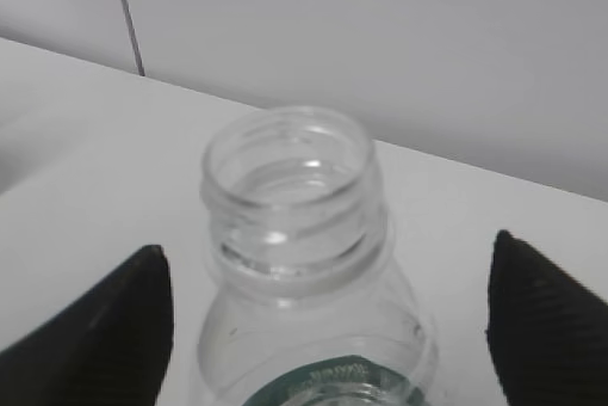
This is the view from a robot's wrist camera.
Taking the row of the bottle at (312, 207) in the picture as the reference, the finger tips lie below it.
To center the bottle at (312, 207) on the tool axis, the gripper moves 7 millimetres left and 108 millimetres down.
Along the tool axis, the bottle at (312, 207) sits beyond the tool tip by 216 millimetres.
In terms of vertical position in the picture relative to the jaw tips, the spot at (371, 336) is further down.
